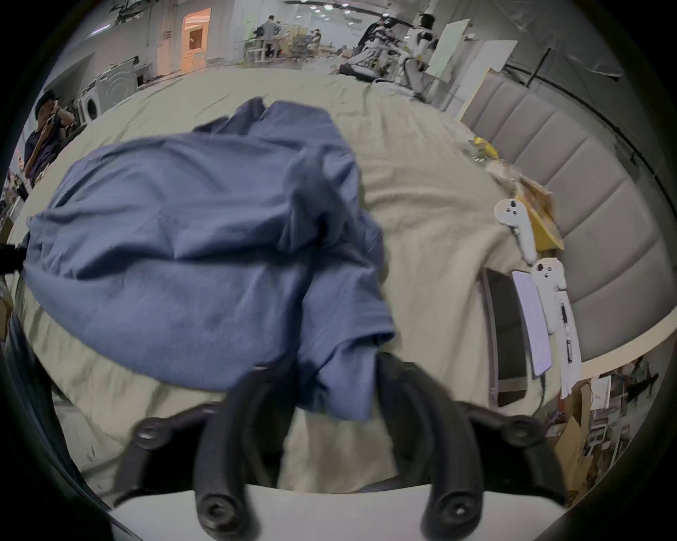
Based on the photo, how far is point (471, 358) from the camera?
0.513 feet

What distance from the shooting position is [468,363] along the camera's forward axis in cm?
15.3

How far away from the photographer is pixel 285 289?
189 millimetres

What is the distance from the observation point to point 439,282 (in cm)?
18.3

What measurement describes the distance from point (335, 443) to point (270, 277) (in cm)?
15.8

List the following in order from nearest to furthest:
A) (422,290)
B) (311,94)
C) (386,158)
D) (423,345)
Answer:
(423,345) < (422,290) < (386,158) < (311,94)

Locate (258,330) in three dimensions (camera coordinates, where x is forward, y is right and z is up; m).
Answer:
(0.170, -0.074, -0.055)

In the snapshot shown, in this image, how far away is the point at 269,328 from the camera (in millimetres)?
172

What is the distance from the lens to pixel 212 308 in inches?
6.62

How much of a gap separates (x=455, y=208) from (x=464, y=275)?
0.116 m

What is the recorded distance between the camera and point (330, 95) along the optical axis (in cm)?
37.9

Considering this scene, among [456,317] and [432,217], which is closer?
[456,317]

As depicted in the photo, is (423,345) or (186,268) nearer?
(423,345)

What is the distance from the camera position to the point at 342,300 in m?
0.182

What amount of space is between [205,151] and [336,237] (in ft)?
0.928

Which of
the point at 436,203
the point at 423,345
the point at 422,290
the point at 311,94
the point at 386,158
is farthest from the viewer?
the point at 311,94

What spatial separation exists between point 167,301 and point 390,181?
0.975ft

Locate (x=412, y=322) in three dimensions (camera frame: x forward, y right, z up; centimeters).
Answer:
(15.9, 6.3, -4.4)

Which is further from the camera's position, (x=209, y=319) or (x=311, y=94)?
(x=311, y=94)

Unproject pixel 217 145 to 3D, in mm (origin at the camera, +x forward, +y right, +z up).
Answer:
(260, -210, 216)

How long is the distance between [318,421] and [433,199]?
0.281 m

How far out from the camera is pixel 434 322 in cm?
16.3

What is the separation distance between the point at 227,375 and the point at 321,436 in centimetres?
10.4
